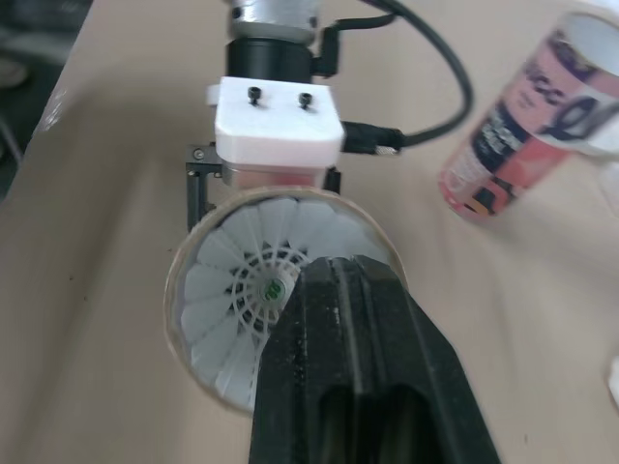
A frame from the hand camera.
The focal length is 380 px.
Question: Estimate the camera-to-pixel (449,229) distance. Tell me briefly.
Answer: Approximately 31 centimeters.

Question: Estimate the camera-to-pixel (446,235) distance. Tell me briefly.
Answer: Approximately 31 centimeters.

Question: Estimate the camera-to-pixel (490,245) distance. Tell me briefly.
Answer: Approximately 31 centimeters.

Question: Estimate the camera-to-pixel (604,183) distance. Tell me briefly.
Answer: Approximately 39 centimeters.

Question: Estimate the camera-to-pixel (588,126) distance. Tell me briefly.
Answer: Approximately 23 centimeters.

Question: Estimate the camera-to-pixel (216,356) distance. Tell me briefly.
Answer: Approximately 11 centimeters.

